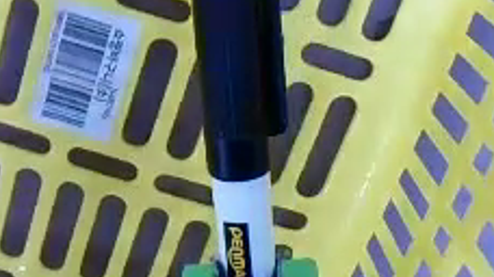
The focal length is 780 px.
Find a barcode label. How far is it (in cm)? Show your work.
Location: (87, 68)
Opposite edges: (44, 60), (128, 81)
Span in the image = √((128 − 44)² + (81 − 60)²) = 87 px
Physical span ≈ 2.5 cm
Distance from the camera = focal length × physical span ÷ span in the image = 780 × 2.5 ÷ 87 = 22.4 cm
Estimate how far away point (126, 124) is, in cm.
23.1
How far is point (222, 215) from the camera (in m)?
0.137
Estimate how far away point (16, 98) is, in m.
0.229
